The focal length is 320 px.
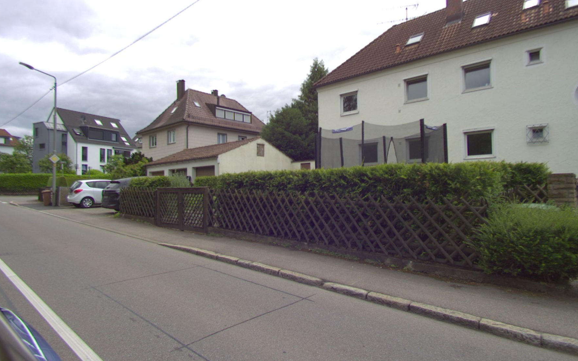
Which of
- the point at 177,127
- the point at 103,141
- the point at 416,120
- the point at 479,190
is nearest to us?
the point at 479,190

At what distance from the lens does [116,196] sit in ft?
47.3

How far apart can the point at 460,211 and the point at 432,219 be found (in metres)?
0.56

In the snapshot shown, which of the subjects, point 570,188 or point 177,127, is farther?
point 177,127

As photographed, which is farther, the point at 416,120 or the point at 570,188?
the point at 416,120

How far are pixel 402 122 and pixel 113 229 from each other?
43.0 ft

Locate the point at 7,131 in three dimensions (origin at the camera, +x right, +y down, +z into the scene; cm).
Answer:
(-6830, -1143, 7838)

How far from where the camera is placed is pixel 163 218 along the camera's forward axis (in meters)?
11.7

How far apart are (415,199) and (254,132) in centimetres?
3029

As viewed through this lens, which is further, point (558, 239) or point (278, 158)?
point (278, 158)

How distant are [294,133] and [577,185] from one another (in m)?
18.4

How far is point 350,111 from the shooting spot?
17785 millimetres

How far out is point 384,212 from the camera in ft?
19.7

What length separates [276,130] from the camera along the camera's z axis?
2327 centimetres

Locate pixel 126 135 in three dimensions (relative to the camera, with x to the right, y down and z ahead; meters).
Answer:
(-31.44, -8.46, 62.80)

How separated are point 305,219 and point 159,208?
6620mm

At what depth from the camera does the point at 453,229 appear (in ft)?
17.4

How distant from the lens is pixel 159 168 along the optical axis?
72.4 ft

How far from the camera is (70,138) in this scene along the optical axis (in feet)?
173

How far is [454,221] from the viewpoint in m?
5.30

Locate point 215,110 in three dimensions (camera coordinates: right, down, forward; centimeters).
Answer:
(-737, -688, 3260)

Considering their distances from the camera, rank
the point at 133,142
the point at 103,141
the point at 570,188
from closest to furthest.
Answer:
the point at 570,188, the point at 103,141, the point at 133,142

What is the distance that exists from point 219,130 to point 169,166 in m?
11.2
